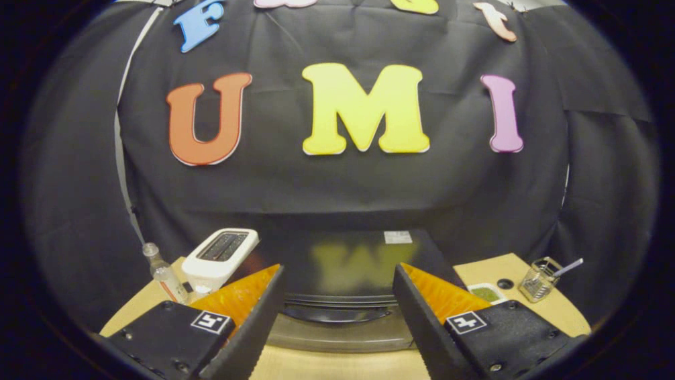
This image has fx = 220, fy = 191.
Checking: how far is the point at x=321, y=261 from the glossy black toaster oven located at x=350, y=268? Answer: 4.9 centimetres
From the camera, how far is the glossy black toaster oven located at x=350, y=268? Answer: 28.6 centimetres
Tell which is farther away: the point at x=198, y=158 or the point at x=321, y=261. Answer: the point at x=198, y=158
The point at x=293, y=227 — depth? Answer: 58.1 centimetres
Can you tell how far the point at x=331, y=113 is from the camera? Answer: 54.6 centimetres
